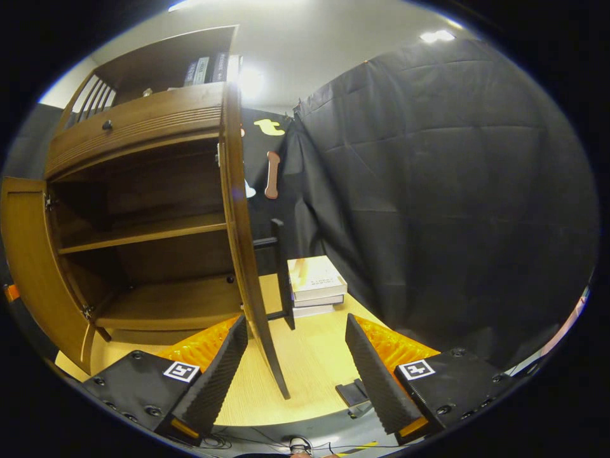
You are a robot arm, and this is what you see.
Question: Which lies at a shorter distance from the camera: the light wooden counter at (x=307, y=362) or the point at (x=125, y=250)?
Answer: The light wooden counter at (x=307, y=362).

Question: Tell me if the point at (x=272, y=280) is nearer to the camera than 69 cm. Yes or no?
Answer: No.

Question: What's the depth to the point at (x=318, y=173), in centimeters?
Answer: 127.8 cm.

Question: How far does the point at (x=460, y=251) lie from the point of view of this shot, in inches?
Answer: 22.1 in.

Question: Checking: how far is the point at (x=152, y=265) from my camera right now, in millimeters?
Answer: 557 mm.

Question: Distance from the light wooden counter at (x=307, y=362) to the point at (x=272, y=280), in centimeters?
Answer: 50.0 cm.

